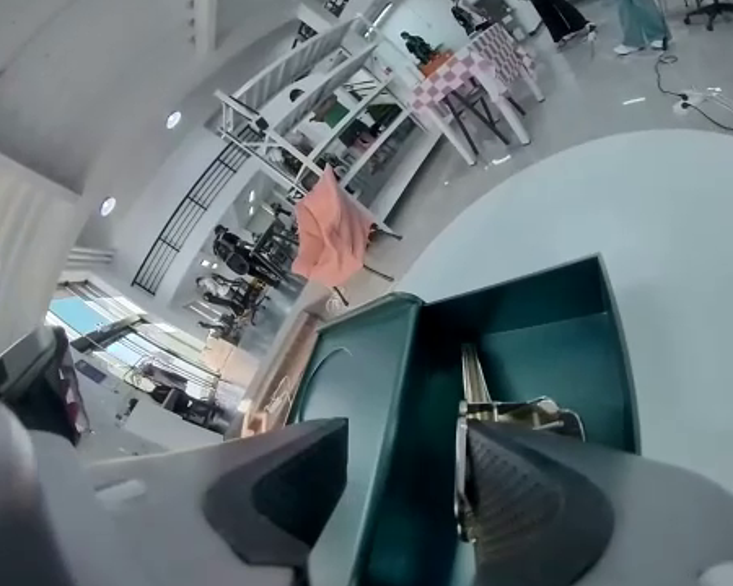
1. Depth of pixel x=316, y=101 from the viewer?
2.3 m.
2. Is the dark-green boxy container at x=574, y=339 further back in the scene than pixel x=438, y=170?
No.
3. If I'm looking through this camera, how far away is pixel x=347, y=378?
0.2 m.
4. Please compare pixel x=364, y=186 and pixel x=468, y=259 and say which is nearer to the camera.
Pixel x=468, y=259.
